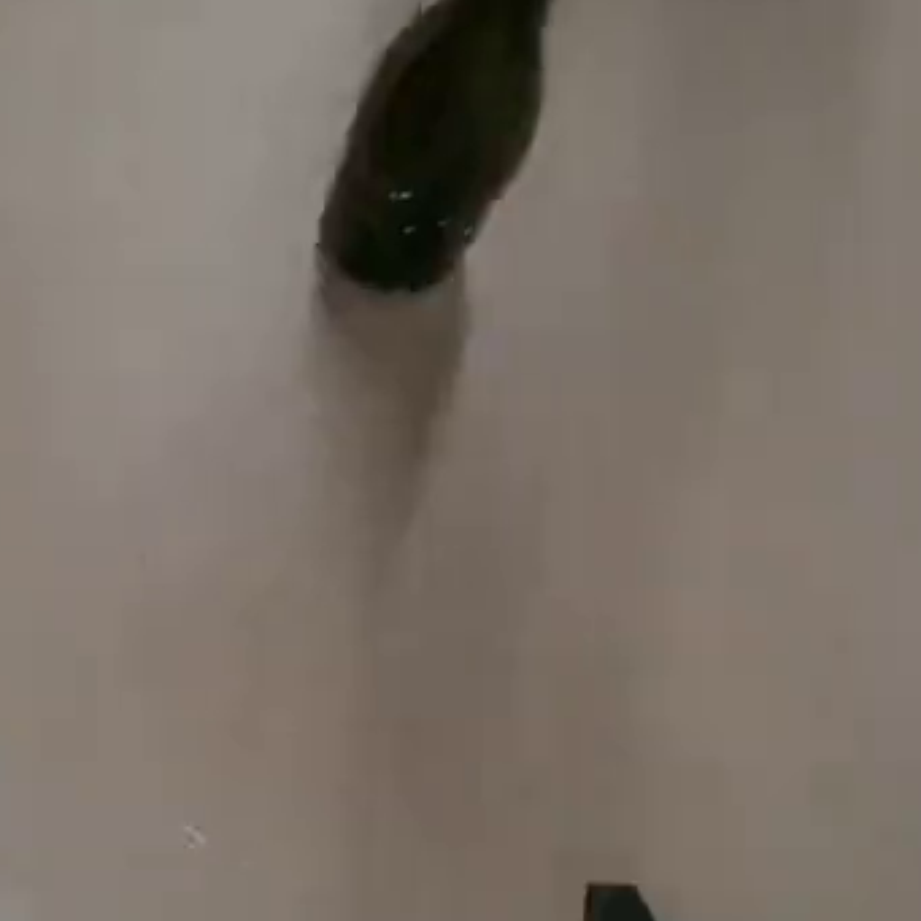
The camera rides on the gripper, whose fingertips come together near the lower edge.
My fingers need to get to the dark bottle at (446, 120). Left or right, up or down, forward or back, by how much each (cm)? Answer in a sentence.
Answer: Reaching the dark bottle at (446, 120) means the fingers travel 5.1 cm to the right, 20.7 cm up and 34.3 cm forward.
